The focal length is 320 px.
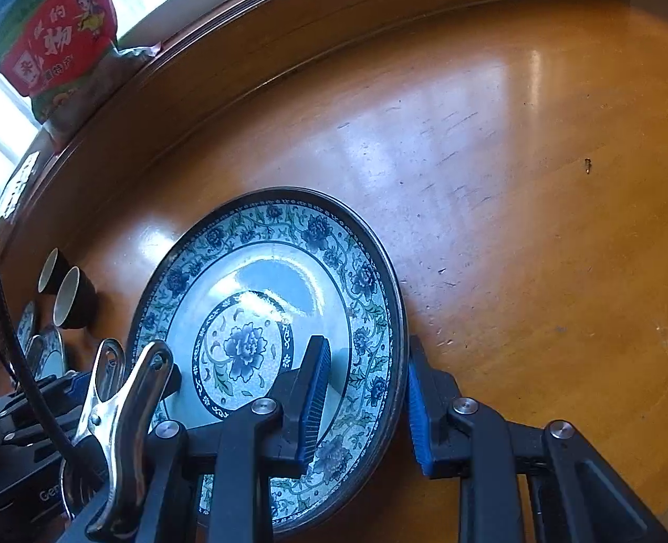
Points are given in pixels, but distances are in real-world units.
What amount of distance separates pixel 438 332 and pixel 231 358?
92 millimetres

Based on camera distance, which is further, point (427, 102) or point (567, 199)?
point (427, 102)

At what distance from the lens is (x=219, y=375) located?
140 millimetres

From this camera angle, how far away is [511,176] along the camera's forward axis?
133 millimetres

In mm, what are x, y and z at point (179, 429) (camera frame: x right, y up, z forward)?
(-40, -40, 69)

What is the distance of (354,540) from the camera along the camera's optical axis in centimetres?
9.6

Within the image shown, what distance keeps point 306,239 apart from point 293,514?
0.113m

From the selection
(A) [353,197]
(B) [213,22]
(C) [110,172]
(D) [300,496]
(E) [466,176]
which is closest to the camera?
(D) [300,496]

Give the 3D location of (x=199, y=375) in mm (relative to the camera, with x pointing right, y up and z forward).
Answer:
(-67, -51, 145)

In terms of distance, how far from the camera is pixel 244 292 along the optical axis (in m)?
0.154

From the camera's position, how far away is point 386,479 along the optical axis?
0.103 meters

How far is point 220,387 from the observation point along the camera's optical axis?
13.7 centimetres

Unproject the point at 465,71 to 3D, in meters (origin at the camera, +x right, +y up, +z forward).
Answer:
(0.086, 0.135, 0.176)

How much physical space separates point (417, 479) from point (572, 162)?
0.160 m

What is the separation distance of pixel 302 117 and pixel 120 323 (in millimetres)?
203

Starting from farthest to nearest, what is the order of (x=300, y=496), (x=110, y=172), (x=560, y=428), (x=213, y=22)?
(x=110, y=172) > (x=213, y=22) > (x=300, y=496) > (x=560, y=428)

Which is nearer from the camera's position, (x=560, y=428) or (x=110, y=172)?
(x=560, y=428)

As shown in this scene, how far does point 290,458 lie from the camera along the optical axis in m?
0.064

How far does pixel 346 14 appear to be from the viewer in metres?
0.220

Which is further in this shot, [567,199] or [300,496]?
[567,199]

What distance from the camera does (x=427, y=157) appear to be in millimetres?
156

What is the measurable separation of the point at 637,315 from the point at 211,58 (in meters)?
0.339

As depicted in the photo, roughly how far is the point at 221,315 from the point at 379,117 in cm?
14.6
